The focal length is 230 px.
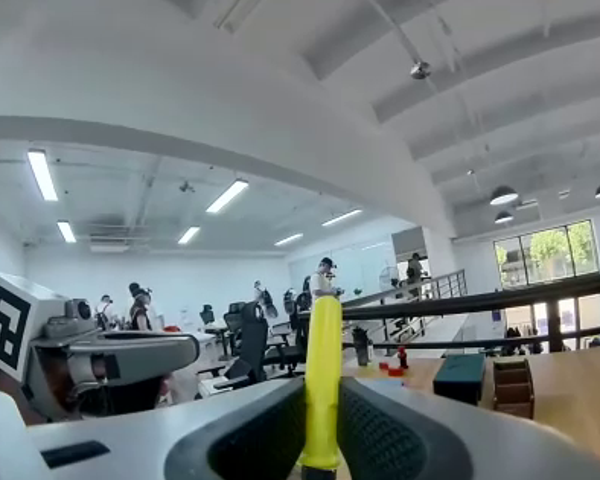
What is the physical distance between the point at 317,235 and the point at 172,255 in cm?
408.4

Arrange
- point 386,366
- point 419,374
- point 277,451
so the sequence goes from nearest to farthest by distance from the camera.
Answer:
1. point 277,451
2. point 419,374
3. point 386,366

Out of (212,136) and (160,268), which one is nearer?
(212,136)

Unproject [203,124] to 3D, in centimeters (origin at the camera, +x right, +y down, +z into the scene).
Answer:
(-67.2, -80.6, 148.0)

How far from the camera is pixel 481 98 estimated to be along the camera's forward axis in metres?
2.88

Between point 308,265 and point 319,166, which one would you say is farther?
point 308,265

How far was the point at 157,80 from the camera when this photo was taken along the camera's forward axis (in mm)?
1297

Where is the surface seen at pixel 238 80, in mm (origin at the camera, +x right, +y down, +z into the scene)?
(-542, -1372, 1771)

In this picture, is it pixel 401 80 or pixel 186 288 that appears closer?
pixel 401 80

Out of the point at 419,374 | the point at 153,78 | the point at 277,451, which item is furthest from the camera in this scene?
the point at 153,78

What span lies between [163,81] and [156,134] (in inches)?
17.32

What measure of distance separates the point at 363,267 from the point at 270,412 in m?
5.77

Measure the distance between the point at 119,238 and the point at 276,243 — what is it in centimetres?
418.6

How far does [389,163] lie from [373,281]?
9.693 ft

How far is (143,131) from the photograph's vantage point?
121.7 cm

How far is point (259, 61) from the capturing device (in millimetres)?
1980

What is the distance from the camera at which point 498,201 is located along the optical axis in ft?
10.49

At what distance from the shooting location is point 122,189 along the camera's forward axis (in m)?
3.90

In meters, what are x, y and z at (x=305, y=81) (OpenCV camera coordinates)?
(0.032, -1.824, 2.402)

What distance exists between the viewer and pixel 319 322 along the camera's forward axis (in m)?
0.12

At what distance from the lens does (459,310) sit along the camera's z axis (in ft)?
3.04

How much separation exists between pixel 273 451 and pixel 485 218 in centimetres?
744.8

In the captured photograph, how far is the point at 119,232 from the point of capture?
5.19 m
